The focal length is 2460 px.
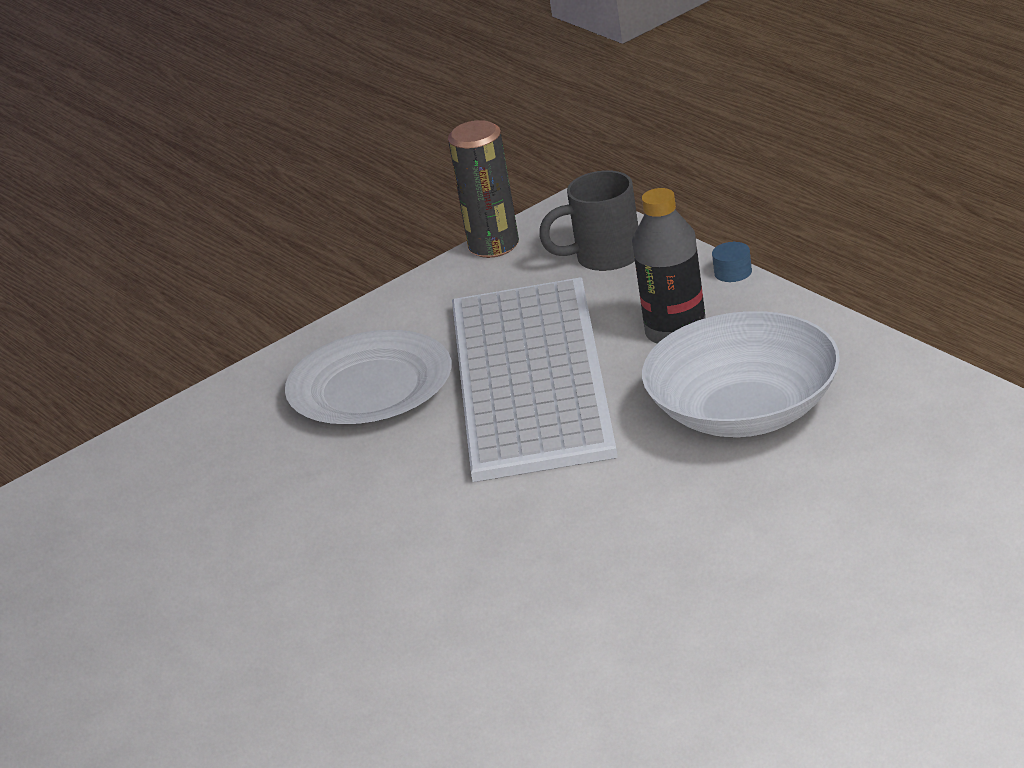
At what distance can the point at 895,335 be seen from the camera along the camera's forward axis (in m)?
2.270

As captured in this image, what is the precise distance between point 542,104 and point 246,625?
2.759m

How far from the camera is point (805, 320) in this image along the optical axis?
2.224m

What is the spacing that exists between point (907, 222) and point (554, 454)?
2.083 meters

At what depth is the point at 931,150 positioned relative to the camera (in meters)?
4.319

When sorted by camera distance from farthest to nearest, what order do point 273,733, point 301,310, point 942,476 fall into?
point 301,310 > point 942,476 > point 273,733

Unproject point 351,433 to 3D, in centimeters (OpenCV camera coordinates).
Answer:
(-14.8, 4.6, 226.9)

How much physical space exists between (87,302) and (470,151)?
201.6 cm

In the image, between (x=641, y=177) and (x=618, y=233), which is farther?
(x=641, y=177)

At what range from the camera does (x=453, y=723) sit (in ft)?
6.258

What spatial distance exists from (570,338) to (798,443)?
0.275 metres

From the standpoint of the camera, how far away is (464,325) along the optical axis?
2366 mm

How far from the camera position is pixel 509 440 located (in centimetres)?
219.1

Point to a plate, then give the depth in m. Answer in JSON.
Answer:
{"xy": [368, 376], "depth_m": 2.340}

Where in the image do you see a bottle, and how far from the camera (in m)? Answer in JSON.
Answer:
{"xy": [666, 267], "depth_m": 2.266}

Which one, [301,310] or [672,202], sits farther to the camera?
[301,310]

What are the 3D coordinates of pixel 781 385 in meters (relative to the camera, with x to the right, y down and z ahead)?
(0.244, 0.001, 2.221)

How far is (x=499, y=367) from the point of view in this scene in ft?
7.526

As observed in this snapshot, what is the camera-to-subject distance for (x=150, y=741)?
1944mm
